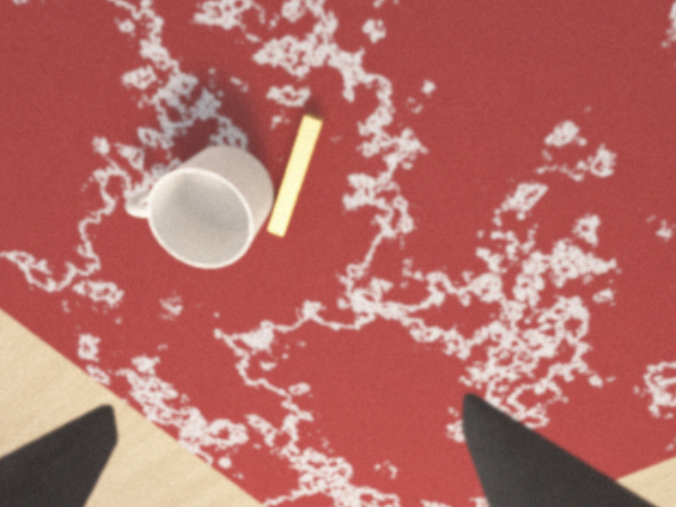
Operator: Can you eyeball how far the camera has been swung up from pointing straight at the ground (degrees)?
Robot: about 29°
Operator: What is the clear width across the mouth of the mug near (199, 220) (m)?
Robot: about 0.087m
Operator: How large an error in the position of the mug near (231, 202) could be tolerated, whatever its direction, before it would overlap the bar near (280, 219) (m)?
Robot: about 0.006m
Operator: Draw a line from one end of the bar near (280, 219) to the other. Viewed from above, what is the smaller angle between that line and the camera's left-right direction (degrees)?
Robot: about 70°
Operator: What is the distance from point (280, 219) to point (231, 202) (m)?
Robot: about 0.056m
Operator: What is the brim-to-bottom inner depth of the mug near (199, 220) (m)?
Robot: about 0.072m
